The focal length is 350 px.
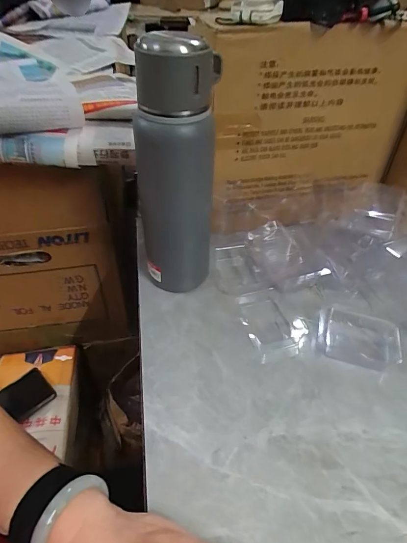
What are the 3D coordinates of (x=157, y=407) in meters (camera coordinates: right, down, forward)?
(-0.045, 0.133, 0.342)

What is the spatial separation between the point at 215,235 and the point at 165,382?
0.893 ft

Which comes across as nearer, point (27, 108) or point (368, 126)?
point (27, 108)

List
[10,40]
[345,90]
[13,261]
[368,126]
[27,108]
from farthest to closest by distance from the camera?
[10,40] → [13,261] → [368,126] → [345,90] → [27,108]

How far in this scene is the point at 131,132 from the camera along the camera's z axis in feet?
1.401

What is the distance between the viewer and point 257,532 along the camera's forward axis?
0.892 ft

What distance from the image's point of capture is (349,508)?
0.934ft

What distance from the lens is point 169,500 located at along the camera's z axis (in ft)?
0.939

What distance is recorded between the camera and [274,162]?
0.491 metres

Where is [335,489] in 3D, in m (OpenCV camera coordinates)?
(0.111, 0.184, 0.294)

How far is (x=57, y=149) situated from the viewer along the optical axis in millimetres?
413

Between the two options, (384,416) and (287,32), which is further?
(287,32)

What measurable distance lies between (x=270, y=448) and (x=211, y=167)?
278 mm

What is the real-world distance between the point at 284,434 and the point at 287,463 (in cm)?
2.5

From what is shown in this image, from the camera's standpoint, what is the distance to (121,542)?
0.785 feet

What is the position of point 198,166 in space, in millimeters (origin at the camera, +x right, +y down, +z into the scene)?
(-5, -109, 363)

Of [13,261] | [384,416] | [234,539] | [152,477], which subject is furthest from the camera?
[13,261]

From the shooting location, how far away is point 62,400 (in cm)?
63.3

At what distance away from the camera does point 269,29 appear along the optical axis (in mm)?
382

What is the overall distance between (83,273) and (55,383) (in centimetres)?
21.1

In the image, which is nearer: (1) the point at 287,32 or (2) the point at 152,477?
(2) the point at 152,477

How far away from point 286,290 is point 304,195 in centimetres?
17.6

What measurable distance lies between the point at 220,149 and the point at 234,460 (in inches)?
14.40
